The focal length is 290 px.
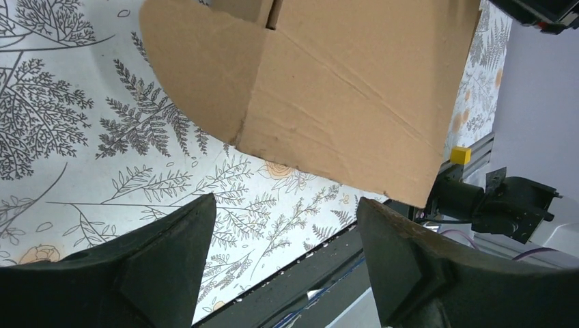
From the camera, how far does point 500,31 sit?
0.563 metres

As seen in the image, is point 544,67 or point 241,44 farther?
point 544,67

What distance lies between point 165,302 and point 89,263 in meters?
0.035

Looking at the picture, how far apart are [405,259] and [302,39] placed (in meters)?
0.117

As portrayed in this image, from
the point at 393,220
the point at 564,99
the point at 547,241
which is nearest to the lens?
the point at 393,220

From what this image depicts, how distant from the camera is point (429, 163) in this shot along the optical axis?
0.299 metres

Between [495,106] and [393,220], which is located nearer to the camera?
[393,220]

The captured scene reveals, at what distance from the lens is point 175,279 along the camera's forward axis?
0.098 m

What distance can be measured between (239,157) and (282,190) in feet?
0.188

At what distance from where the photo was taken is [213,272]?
233 millimetres

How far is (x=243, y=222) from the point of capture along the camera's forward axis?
0.242m

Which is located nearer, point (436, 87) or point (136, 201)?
point (136, 201)

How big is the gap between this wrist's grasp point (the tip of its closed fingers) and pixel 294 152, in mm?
31

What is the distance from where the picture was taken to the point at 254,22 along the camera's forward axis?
5.29 inches

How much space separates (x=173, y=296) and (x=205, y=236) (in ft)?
0.124

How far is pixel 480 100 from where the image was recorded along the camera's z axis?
58.0cm

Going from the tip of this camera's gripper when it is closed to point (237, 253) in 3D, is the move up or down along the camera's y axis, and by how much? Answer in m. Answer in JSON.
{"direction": "down", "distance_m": 0.054}

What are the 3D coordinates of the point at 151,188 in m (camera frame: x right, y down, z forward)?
(-0.088, 0.013, 0.185)

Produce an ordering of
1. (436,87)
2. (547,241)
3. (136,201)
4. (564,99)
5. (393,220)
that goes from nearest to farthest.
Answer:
(393,220) < (136,201) < (436,87) < (547,241) < (564,99)

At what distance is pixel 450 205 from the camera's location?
479 mm

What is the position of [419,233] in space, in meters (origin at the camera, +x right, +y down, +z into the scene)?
(0.042, 0.021, 0.095)

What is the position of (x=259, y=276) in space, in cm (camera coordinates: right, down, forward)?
(-2.9, 10.0, 27.0)

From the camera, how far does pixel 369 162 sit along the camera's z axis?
0.720 feet

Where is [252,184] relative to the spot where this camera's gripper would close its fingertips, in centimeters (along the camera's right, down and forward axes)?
(-2.9, -0.5, 9.0)

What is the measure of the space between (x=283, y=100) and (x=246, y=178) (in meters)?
0.099

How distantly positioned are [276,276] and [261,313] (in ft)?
0.124

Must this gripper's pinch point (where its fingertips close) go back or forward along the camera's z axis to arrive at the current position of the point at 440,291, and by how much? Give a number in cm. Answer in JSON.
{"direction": "back", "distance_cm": 8.2}
